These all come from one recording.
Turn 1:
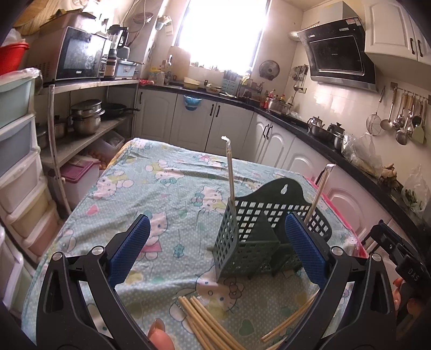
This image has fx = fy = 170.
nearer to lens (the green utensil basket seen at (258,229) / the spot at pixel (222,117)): The green utensil basket seen at (258,229).
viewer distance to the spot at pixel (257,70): 1.91 m.
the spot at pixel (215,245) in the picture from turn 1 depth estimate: 0.27 m.
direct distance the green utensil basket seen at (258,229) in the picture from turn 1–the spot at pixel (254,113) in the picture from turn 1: 1.62 m.
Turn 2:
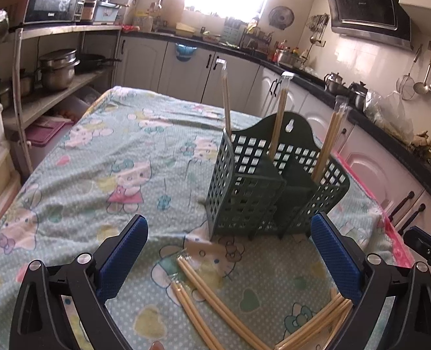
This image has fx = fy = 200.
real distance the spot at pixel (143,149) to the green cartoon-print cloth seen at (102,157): 0.08 m.
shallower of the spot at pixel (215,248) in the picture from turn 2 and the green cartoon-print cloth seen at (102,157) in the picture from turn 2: The spot at pixel (215,248) in the picture from turn 2.
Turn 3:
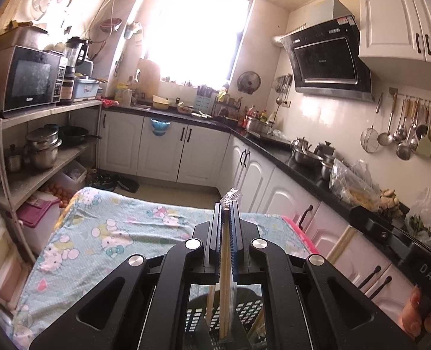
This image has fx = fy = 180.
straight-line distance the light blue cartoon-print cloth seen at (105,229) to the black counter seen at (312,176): 0.82 m.
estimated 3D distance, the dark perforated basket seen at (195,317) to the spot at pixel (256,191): 1.00 m.
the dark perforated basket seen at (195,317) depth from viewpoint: 0.20 m.
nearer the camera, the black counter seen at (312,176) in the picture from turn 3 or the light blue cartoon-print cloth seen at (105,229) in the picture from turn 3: The light blue cartoon-print cloth.
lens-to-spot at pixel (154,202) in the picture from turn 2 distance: 0.27 m.
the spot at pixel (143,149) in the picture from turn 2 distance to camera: 0.36 m.
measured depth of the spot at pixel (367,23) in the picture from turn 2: 0.81 m.
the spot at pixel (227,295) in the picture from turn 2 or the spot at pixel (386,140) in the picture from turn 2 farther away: The spot at pixel (386,140) in the picture from turn 2.
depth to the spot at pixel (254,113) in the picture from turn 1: 1.66 m.
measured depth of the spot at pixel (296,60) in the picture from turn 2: 1.42 m.
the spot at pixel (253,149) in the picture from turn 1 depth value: 1.62 m.
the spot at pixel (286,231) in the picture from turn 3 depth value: 0.61 m.
